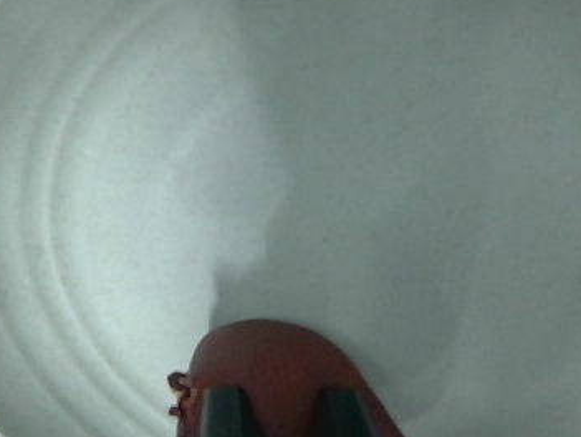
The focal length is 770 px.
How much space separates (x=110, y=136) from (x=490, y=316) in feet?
0.296

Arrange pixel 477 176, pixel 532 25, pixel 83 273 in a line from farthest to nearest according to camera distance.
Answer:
pixel 83 273 > pixel 477 176 > pixel 532 25

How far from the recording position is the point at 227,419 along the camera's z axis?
14.6cm

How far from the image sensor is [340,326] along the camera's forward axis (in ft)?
0.588

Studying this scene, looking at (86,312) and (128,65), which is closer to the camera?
(128,65)

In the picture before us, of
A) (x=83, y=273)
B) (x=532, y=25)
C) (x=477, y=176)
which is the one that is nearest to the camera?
(x=532, y=25)

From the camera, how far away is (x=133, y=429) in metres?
0.200

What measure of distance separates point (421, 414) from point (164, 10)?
0.385ft

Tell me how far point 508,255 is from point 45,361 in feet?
0.361

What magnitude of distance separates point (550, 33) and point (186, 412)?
9.9 cm

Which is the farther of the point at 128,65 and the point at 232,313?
the point at 232,313

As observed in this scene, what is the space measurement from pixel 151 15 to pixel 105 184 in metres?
0.043

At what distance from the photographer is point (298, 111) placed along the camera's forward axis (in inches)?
5.74

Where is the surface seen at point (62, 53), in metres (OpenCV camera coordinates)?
(-0.042, -0.030, 0.135)

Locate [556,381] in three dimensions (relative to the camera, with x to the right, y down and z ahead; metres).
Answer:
(0.060, 0.036, 0.182)

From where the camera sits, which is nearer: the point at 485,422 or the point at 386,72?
the point at 386,72

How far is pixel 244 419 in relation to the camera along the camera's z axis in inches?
6.15

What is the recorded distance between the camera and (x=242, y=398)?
0.160 metres

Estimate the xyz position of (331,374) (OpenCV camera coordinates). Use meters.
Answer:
(0.009, 0.033, 0.167)

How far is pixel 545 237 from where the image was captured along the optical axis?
15.7cm

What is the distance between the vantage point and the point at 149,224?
16.7cm

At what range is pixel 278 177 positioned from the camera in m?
0.156

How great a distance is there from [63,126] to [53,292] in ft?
0.153
